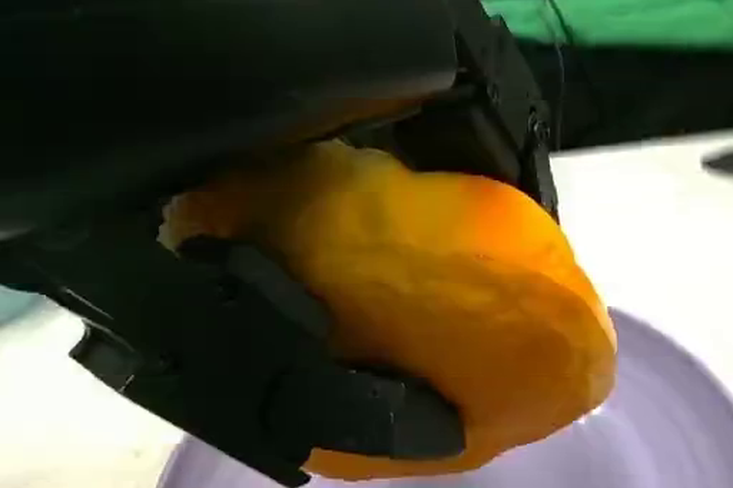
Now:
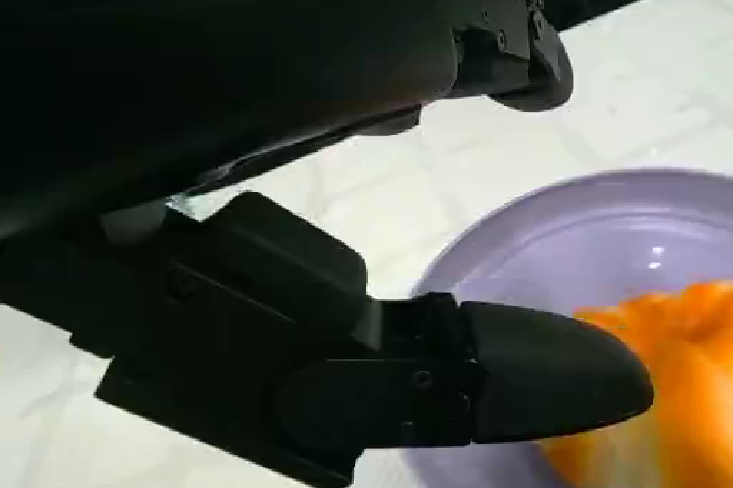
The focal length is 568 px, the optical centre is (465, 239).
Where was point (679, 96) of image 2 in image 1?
[612, 240]
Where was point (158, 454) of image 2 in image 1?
out of view
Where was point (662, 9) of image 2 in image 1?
[620, 162]
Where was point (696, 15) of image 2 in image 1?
[649, 174]
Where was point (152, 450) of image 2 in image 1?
out of view
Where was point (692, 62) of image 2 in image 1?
[633, 213]
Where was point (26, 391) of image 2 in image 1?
out of view
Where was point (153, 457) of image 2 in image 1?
out of view
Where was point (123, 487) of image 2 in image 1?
out of view
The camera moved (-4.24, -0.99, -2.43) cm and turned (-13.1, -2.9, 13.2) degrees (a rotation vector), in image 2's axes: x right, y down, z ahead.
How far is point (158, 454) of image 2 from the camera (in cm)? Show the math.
Match in image 1: out of view, so can't triangulate
Estimated depth: about 28.1 cm
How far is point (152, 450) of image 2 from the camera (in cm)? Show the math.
Match in image 1: out of view, so can't triangulate
Estimated depth: about 28.4 cm
